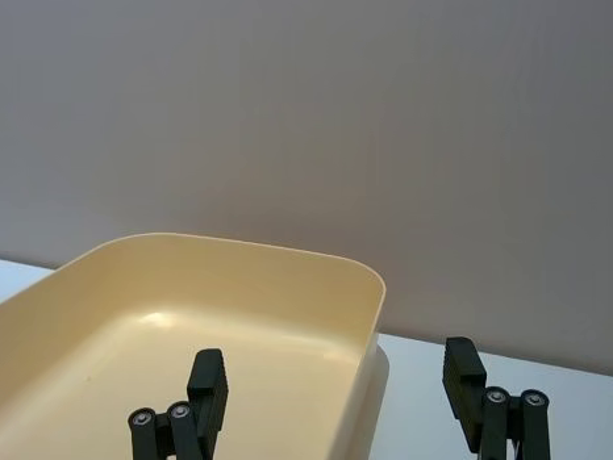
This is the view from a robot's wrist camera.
Q1. At what distance from the camera does the spot at pixel 311,25 appear?
A1. approximately 0.37 m

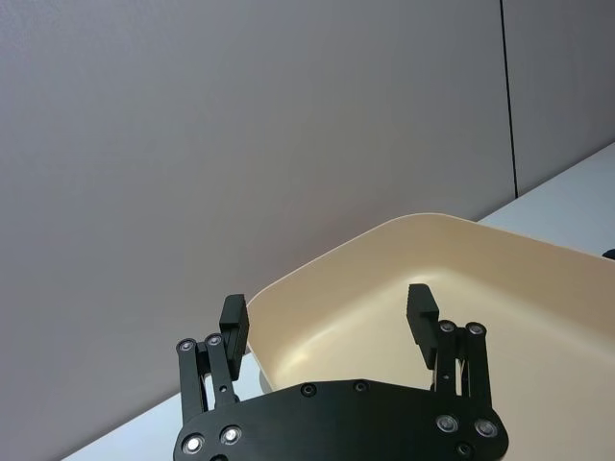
Q2. At what distance from the camera does the spot at pixel 39,383 appear?
A2. approximately 0.32 m

